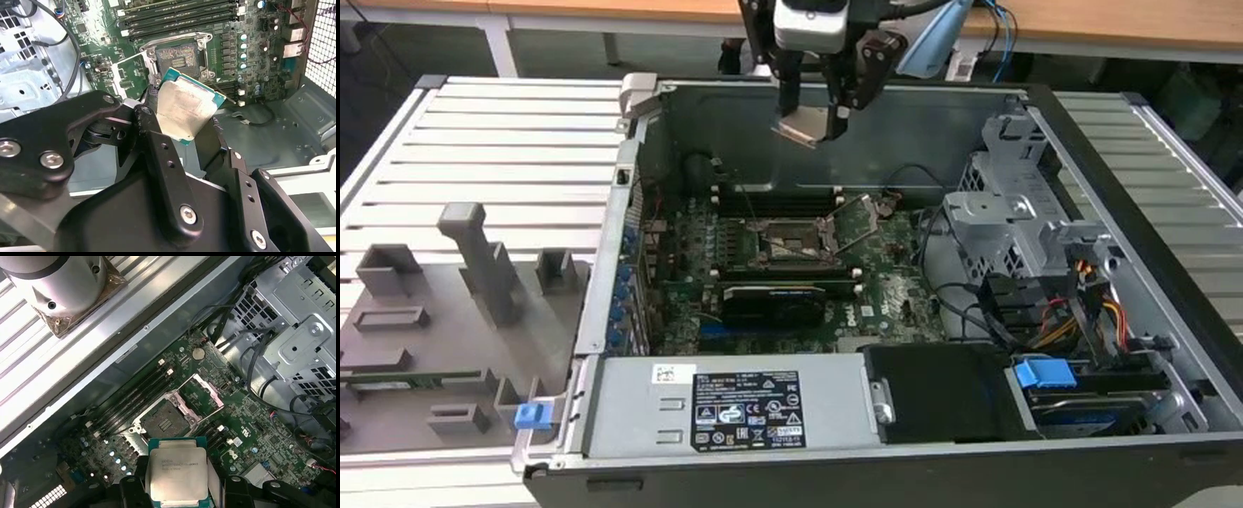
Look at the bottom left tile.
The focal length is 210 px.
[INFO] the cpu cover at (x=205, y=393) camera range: 333 millimeters
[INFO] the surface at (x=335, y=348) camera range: 253 millimeters
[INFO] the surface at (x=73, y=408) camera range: 265 millimeters
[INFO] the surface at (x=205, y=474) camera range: 153 millimeters
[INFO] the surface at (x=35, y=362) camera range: 368 millimeters
